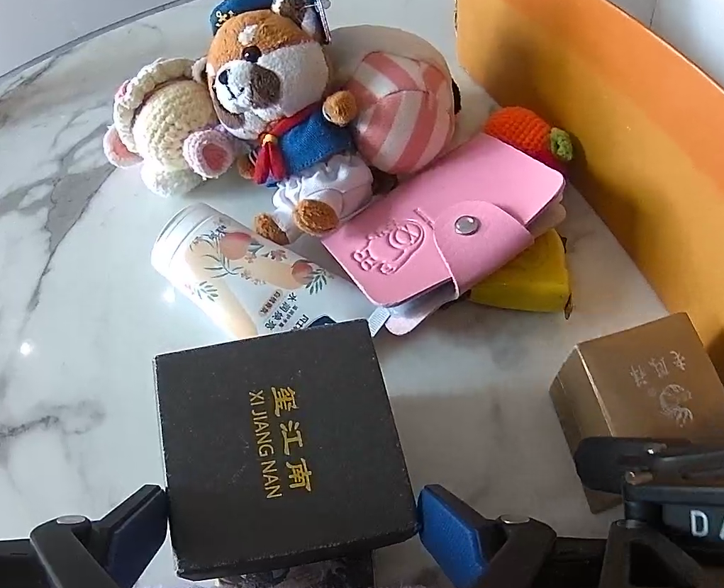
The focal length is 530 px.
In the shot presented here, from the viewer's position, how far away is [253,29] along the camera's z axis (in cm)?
21.5

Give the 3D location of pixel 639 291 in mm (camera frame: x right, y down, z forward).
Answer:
(140, -6, 242)

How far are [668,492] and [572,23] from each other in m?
0.208

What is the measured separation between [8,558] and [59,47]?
1.768 m

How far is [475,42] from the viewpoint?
0.302 m

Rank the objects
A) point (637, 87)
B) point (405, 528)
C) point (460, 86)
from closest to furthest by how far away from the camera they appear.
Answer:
point (405, 528), point (637, 87), point (460, 86)

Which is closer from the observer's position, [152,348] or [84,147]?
[152,348]

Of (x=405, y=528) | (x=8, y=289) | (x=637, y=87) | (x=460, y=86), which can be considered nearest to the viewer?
(x=405, y=528)

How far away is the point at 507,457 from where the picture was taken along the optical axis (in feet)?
0.666

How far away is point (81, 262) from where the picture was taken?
280 millimetres

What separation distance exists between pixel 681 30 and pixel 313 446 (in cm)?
42.6

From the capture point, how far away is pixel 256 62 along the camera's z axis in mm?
217

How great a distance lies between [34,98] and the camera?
0.410 metres

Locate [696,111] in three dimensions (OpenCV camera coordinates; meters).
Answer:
(0.136, -0.078, 0.175)

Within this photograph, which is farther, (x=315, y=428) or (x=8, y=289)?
(x=8, y=289)

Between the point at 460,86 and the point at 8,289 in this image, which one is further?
the point at 460,86

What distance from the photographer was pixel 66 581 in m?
0.064

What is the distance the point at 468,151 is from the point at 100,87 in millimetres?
330

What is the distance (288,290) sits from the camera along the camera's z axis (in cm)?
23.1

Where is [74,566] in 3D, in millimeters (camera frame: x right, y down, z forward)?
(-46, 43, 68)

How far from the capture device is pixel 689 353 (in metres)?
0.167
